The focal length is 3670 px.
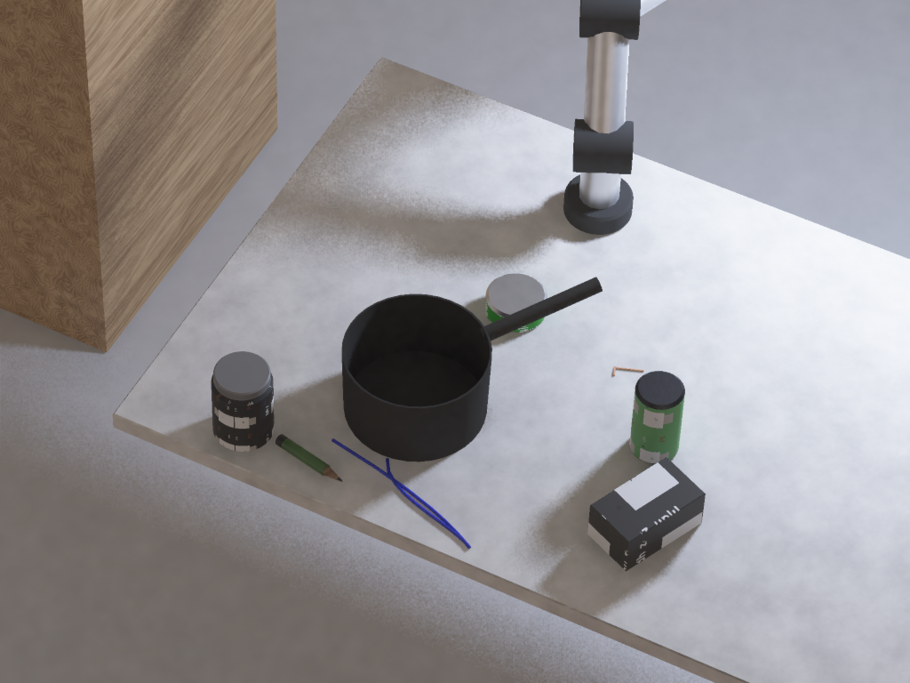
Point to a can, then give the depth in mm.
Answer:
(657, 416), 4815 mm

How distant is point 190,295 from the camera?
6.02m

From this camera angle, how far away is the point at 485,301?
16.544 ft

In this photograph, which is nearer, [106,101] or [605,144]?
[605,144]

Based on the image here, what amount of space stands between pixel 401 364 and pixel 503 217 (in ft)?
1.02

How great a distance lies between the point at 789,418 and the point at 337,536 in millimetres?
1005

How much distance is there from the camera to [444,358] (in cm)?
500.0

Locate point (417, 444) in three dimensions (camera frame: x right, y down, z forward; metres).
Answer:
(-0.050, 0.136, 4.857)

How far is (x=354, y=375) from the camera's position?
16.302ft

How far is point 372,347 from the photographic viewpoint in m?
4.97

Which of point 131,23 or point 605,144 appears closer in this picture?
point 605,144

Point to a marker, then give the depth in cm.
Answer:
[306,456], 486.7 cm

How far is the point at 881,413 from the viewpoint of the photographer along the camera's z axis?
4.96m

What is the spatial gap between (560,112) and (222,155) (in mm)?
621

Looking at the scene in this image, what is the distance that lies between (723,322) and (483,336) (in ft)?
1.22

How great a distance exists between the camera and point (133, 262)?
5.89 m

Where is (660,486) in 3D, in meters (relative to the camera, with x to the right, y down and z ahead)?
(0.269, 0.190, 4.789)

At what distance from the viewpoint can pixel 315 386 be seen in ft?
16.30

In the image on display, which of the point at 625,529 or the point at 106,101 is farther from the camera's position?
the point at 106,101
